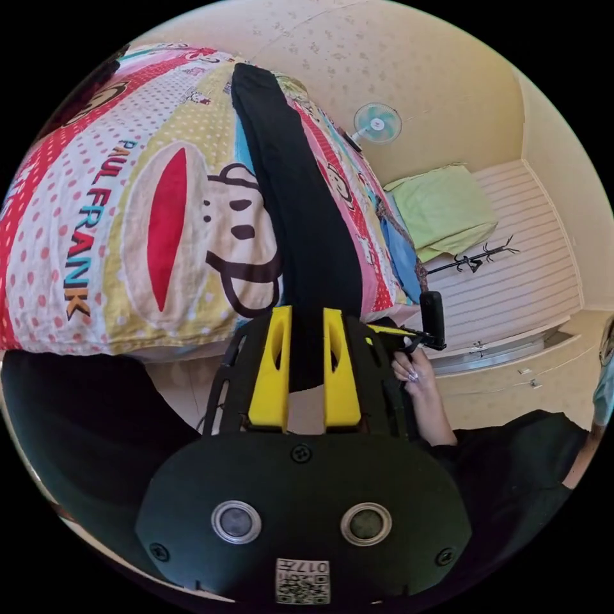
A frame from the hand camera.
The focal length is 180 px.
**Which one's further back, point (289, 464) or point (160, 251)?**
point (160, 251)

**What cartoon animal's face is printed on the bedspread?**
It has a cartoon monkey's face with a big red mouth.

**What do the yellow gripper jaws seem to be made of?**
They seem to be made of plastic.

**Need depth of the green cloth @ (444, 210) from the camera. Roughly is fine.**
163 cm

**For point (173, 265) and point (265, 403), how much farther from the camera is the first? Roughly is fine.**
5 cm

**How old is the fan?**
Can't tell from the photo.

